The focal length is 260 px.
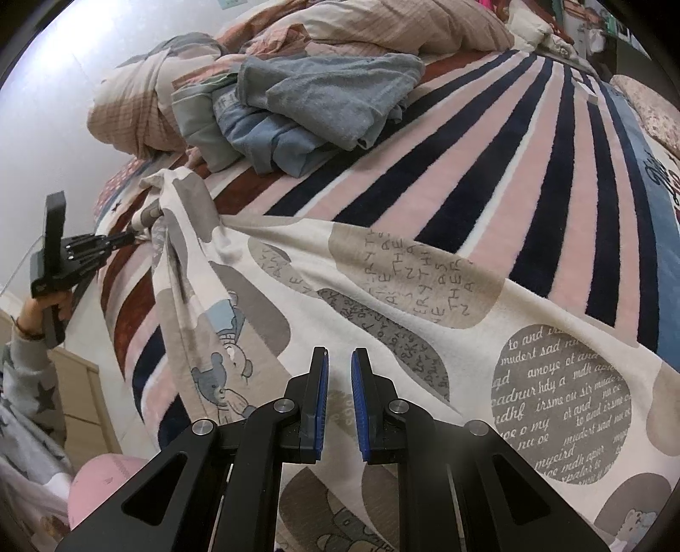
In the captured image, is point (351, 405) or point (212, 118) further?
point (212, 118)

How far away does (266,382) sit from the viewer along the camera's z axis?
0.14 m

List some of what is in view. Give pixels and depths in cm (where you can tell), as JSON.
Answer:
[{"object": "rumpled checked quilt", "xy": [127, 111]}, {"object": "pants", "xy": [382, 306], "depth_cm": 15.5}, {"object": "striped blanket", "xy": [488, 169], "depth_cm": 20.1}]

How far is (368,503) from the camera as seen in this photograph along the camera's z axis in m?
0.10

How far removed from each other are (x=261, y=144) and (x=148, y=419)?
11.57 inches

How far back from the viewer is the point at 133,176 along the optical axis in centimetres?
53.3

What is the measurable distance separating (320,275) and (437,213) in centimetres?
10.5

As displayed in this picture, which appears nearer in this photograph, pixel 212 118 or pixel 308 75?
pixel 308 75

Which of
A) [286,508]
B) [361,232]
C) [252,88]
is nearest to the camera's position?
[286,508]

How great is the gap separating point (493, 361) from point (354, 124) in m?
0.23

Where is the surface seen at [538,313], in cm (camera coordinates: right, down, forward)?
(12.0, 1.5, 11.8)

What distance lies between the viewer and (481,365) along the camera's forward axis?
122 mm

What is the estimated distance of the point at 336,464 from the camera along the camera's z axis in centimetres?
11.0

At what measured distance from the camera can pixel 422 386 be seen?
0.12 m

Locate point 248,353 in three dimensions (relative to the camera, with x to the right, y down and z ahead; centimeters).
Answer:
(-5.2, 4.0, 15.2)

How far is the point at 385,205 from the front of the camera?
0.678ft

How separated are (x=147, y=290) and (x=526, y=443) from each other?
36.4 cm

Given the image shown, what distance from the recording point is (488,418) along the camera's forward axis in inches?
4.25
